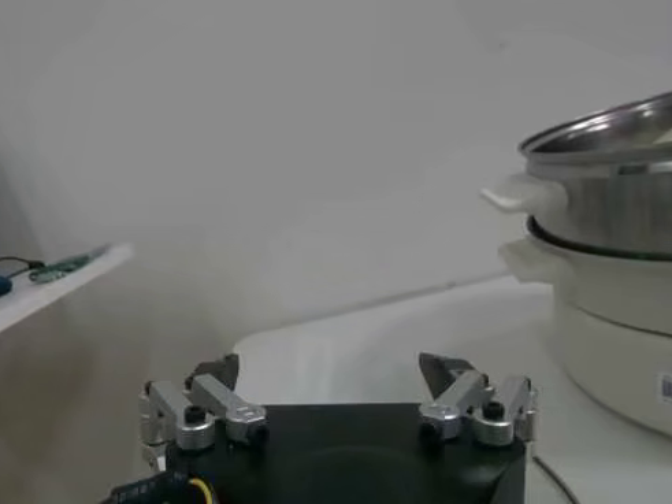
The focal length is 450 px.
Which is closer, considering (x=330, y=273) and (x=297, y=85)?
(x=297, y=85)

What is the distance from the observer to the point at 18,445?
2.809ft

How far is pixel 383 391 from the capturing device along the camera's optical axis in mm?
489

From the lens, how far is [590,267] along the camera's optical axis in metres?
0.337

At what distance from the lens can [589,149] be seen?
0.469 metres

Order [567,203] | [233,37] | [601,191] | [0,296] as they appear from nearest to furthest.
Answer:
[601,191], [567,203], [0,296], [233,37]

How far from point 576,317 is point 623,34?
0.448 m

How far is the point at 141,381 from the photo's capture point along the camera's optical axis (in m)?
0.798

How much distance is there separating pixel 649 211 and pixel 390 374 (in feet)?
1.018

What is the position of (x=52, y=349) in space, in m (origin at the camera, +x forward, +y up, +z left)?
(0.793, -0.181, 0.525)

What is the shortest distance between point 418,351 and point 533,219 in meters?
0.212

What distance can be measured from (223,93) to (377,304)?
40.1 cm

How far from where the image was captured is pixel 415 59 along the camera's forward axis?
2.080 feet

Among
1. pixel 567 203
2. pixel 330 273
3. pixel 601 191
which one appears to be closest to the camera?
pixel 601 191

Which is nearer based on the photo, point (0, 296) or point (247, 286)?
point (0, 296)

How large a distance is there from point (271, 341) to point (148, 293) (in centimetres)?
24.2

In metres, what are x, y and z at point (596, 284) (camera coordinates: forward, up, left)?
(0.339, -0.024, -0.189)

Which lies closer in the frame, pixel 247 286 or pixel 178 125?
pixel 178 125

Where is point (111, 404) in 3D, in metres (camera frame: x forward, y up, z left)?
(0.815, -0.288, 0.424)

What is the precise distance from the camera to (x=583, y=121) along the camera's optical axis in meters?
0.471

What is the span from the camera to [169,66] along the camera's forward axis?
0.652 meters

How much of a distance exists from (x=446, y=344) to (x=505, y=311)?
0.332 ft

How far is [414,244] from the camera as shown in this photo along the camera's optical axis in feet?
2.311
